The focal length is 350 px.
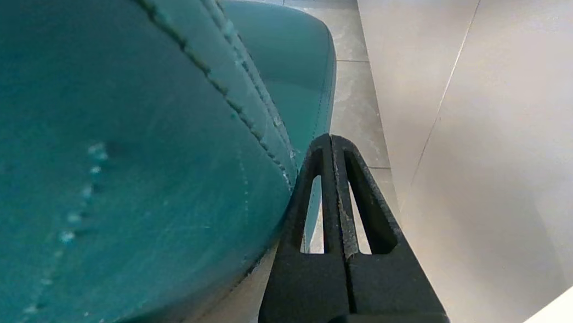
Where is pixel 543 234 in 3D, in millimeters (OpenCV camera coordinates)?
(242, 68, 317)

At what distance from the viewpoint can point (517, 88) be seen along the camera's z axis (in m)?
0.367

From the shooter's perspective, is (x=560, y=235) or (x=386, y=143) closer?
(x=560, y=235)

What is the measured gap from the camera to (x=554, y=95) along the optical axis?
1.011 feet

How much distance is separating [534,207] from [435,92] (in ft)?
1.106

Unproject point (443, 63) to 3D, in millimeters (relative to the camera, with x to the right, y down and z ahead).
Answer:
(270, -167, 590)

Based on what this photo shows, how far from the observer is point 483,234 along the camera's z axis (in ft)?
1.411

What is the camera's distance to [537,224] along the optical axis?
32.7 cm

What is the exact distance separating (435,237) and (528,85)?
1.057 feet

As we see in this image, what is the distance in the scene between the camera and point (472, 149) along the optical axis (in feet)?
1.542

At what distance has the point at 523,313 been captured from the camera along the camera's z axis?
1.124 ft

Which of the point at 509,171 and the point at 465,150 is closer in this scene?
the point at 509,171

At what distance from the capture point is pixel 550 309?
31.2 centimetres

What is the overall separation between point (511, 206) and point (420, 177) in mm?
320

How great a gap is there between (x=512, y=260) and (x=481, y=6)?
0.327 m

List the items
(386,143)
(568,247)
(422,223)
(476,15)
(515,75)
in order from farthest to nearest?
(386,143) > (422,223) > (476,15) > (515,75) > (568,247)

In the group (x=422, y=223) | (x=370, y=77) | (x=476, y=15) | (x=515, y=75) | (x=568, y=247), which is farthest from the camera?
(x=370, y=77)

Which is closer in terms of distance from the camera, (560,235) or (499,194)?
(560,235)

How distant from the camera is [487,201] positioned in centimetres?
42.4

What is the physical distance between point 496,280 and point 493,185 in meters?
0.111

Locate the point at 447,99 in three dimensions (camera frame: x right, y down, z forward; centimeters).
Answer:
(26.6, -10.3, 56.8)

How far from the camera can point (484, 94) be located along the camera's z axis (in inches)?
17.31

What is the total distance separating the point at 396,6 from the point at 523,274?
0.826m
